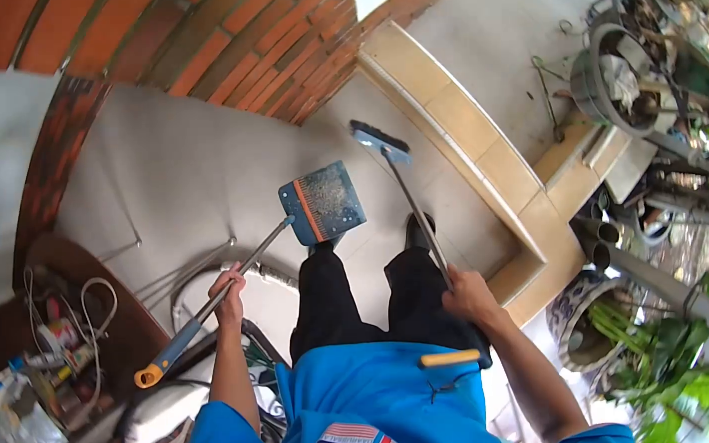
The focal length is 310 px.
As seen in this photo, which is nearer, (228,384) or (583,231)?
(228,384)

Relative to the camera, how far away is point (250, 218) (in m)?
1.239

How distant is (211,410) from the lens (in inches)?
12.52

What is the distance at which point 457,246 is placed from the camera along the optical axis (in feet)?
3.917

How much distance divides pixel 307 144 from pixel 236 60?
2.356 ft

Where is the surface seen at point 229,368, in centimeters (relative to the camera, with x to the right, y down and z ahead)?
(-21.1, 25.2, 45.1)

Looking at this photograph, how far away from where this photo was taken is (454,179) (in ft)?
3.765

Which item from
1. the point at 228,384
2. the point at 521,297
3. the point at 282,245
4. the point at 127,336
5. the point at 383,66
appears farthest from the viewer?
the point at 282,245

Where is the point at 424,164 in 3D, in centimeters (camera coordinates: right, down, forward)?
(27.2, -21.6, 115.1)

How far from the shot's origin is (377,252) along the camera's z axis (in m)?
1.260

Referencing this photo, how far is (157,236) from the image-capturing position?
4.179ft

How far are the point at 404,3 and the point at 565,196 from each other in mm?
870

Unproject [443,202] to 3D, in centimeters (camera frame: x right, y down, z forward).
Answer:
(35.2, -7.3, 117.7)

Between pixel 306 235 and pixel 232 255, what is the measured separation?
37.2 centimetres

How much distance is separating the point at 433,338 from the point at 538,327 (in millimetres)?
1182

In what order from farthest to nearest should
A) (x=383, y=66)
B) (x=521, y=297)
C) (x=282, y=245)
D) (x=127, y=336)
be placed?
(x=282, y=245) → (x=521, y=297) → (x=383, y=66) → (x=127, y=336)

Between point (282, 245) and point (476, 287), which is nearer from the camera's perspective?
point (476, 287)

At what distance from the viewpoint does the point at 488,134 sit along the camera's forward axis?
91.1 centimetres

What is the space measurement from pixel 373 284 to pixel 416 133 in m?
0.650

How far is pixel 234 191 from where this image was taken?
47.66 inches

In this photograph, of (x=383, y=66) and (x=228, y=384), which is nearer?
(x=228, y=384)

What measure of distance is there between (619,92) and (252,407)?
1144 mm

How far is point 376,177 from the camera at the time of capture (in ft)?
3.888
